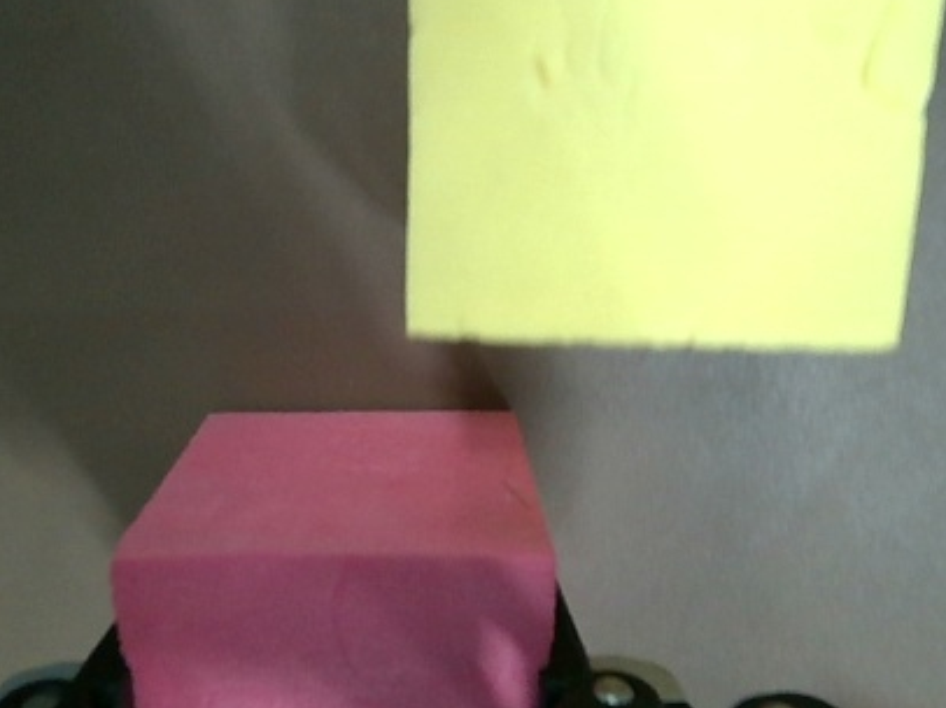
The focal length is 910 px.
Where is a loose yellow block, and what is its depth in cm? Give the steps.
Pixel: (683, 61)
Edges: (408, 59), (935, 59)
Apparent span = 935 - 408 = 527 px
Real span ~ 5.8 cm
Depth = focal length * real span / apparent span = 910 * 5.8 / 527 = 10.0 cm
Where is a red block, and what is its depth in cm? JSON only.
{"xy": [336, 620], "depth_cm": 11.3}
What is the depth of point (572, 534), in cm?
17.8
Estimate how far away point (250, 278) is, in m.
0.168
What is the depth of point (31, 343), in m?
0.173
